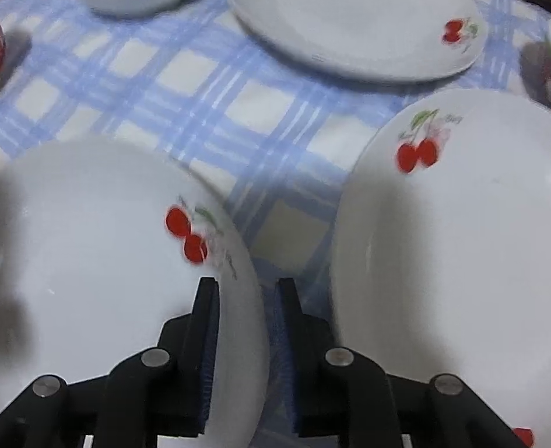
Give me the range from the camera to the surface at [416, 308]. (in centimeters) 15.3
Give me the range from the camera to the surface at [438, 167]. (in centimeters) 17.2
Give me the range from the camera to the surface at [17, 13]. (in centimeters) 25.0
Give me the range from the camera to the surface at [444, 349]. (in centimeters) 14.6
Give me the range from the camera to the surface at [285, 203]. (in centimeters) 17.2
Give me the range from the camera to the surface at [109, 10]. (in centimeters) 21.3
